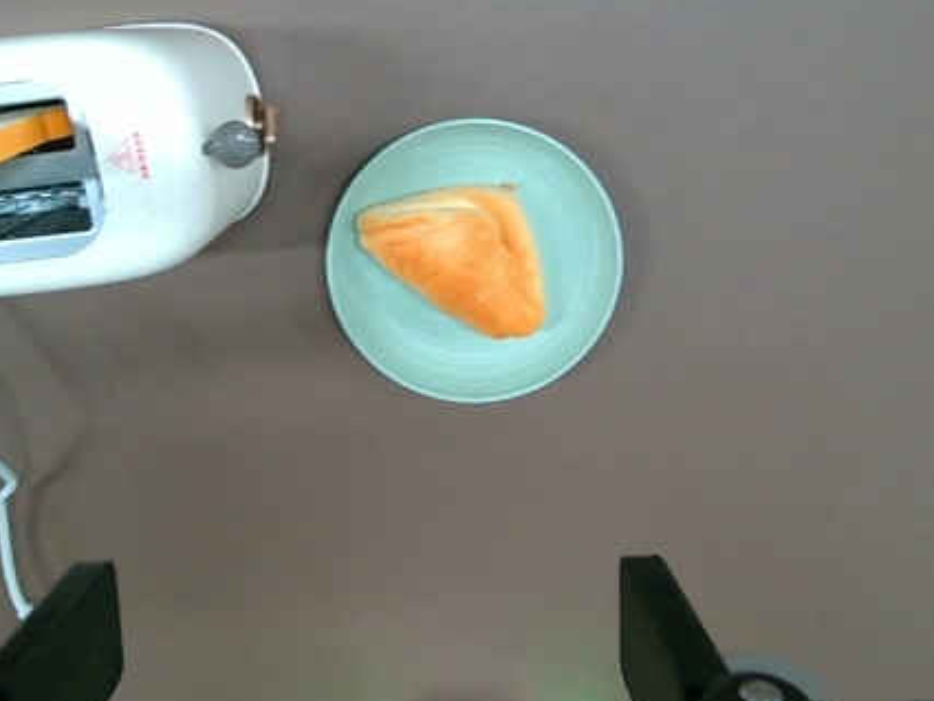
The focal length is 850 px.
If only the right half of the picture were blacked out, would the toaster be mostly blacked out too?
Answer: No.
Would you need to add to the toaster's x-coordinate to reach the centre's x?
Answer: Yes.
